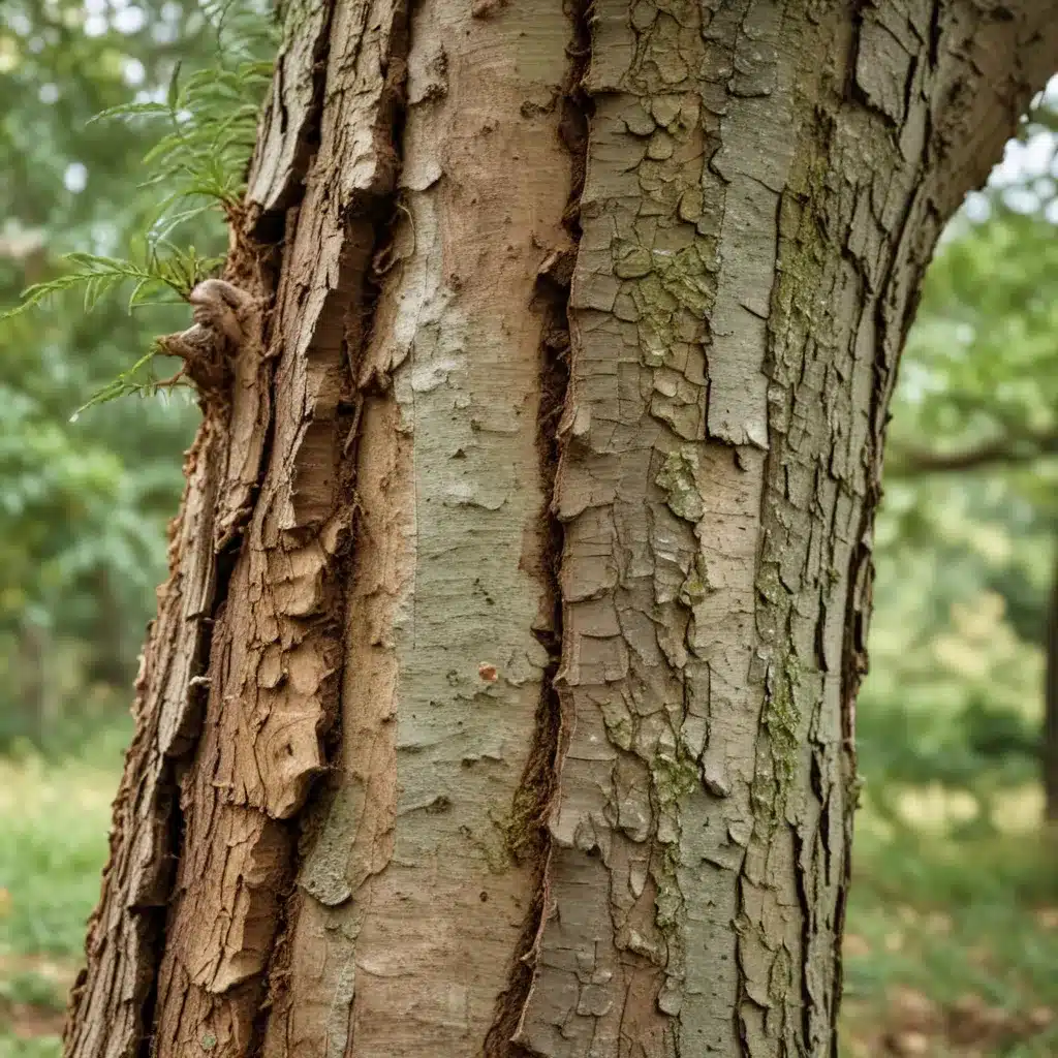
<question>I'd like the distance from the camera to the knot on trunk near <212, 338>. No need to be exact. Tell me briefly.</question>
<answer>Roughly 42 inches.</answer>
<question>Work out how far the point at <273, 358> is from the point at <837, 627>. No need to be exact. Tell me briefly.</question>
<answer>About 17 inches apart.</answer>
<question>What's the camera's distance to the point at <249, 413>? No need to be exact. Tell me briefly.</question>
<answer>Somewhere near 42 inches.</answer>
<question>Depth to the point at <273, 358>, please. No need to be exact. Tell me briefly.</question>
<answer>Roughly 41 inches.</answer>
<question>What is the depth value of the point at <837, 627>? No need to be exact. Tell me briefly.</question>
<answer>About 41 inches from the camera.</answer>
